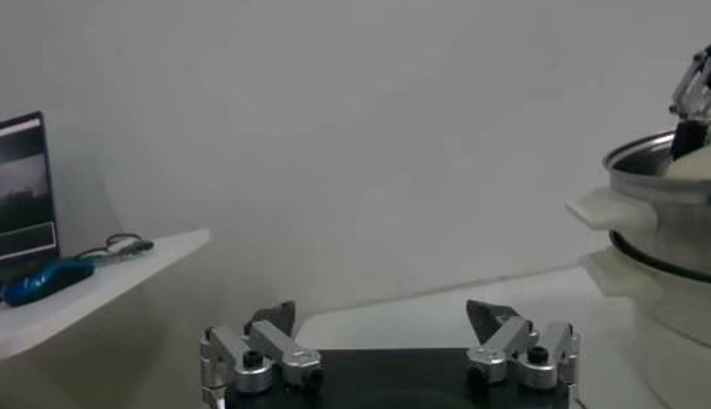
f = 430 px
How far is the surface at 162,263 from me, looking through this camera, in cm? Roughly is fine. That's 55 cm.
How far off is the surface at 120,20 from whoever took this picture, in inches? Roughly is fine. That's 30 in.
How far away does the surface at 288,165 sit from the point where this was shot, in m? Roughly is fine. The depth is 0.75 m.
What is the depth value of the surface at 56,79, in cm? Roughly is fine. About 79 cm from the camera.
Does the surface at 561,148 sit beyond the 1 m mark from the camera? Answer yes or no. No.
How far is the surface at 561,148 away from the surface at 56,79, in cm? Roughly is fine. Around 90 cm.
